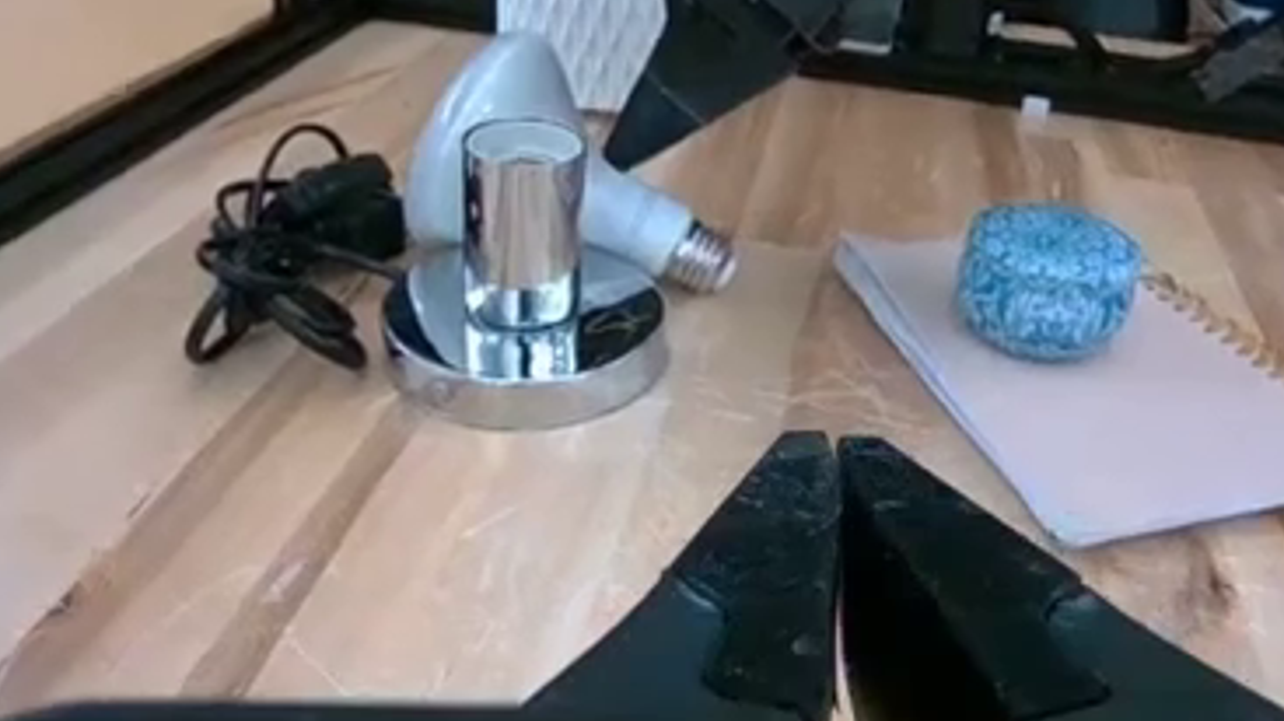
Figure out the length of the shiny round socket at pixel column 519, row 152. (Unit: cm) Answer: About 6.7 cm.
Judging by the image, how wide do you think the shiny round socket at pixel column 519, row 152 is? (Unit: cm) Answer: About 3.5 cm.
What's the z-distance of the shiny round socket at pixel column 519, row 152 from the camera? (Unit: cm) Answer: About 35.5 cm.
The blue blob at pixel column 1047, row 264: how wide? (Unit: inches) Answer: About 2.3 in.
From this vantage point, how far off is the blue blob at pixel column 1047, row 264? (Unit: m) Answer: About 0.386 m.
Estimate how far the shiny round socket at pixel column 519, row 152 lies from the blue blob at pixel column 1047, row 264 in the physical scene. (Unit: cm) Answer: About 18.1 cm.
